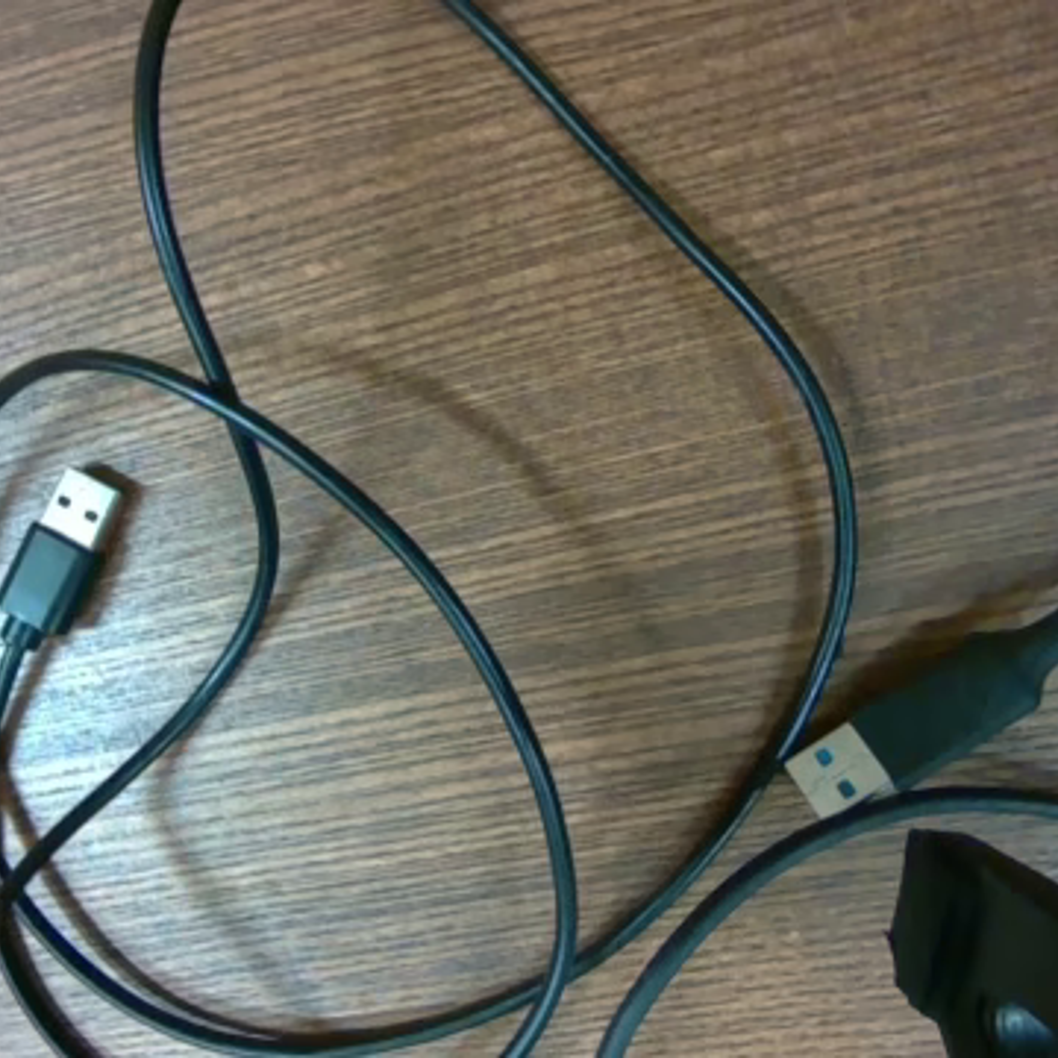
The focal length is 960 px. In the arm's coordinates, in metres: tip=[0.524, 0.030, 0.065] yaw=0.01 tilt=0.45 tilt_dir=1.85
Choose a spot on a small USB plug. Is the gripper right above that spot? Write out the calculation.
Small USB plug: pixel (42, 598)
Going straight down, the gripper lands at: (508, 750)
Error right in the picture ~ -0.089 m
Error up in the picture ~ 0.022 m
Picture right, in the arm's axes = (cos(yaw), sin(yaw)) = (cos(0.01), sin(0.01)) = (1.000, 0.010)
Picture up, in the arm's axes = (-sin(yaw), cos(yaw)) = (-0.010, 1.000)
Move = error right * picture right + error up * picture up = -0.089 * (1.000, 0.010) + 0.022 * (-0.010, 1.000) = (-0.089, 0.021) m
Goal = tip + move = (0.524, 0.030) + (-0.089, 0.021) = (0.435, 0.051) m
Length of the move = sqrt((-0.089)**2 + 0.021**2) = 0.091 m
Lined up (within 0.02 m)? 0.091 >= 0.02, so no
